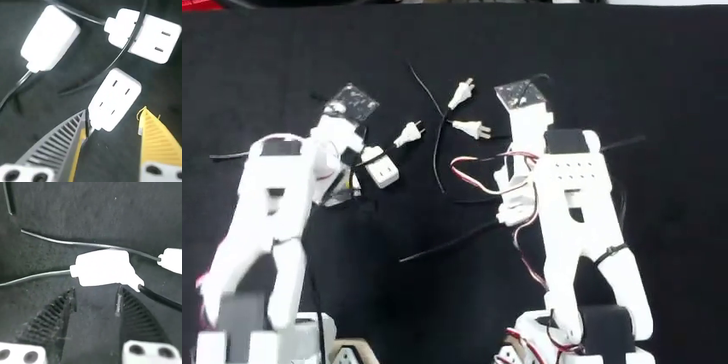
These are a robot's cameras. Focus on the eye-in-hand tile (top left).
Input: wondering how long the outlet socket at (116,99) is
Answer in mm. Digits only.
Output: 58
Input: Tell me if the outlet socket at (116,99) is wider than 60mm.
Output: No
